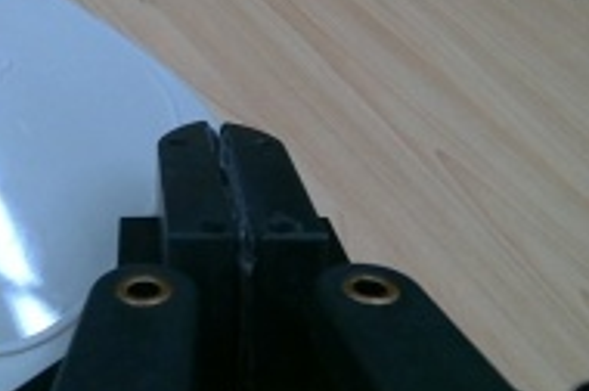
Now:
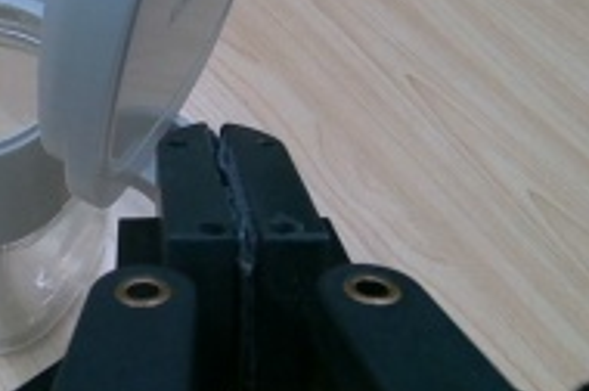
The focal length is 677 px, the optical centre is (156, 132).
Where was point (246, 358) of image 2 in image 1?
on the gripper
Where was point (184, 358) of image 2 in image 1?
on the gripper
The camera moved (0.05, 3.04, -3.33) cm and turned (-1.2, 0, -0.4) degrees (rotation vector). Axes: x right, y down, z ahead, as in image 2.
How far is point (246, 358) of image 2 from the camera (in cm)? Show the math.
Match in image 1: it moves with the camera, so can't triangulate
Depth ≈ 8.0 cm
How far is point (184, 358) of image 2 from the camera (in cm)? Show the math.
Match in image 1: it moves with the camera, so can't triangulate
Depth ≈ 6.1 cm
